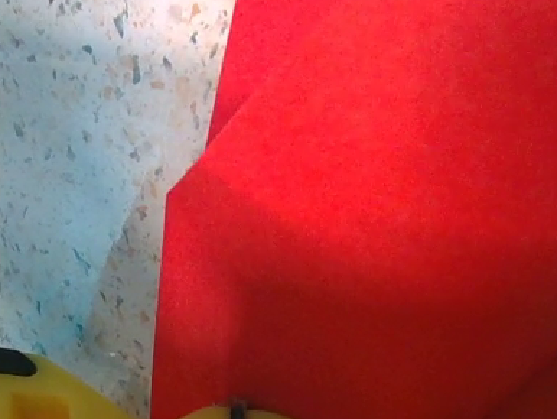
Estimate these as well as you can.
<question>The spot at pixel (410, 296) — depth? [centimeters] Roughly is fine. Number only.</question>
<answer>7</answer>
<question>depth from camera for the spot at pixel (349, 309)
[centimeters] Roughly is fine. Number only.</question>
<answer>7</answer>
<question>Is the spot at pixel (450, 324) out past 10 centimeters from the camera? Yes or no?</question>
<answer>no</answer>
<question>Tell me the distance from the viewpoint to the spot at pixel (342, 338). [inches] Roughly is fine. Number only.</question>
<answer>3</answer>
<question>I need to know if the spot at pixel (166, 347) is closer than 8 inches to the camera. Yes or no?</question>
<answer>yes</answer>
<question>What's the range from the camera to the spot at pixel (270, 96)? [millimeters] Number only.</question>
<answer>76</answer>
